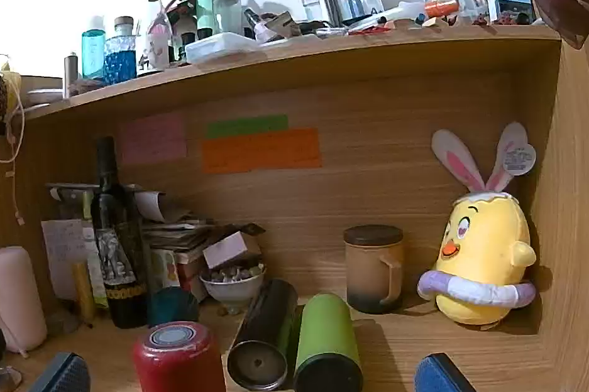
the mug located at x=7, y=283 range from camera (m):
0.479
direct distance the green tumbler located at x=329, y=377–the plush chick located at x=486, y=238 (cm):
26.1
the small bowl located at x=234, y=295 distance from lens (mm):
614
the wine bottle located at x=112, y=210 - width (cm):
7.0
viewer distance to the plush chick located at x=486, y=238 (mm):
411
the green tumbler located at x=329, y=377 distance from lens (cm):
34.2
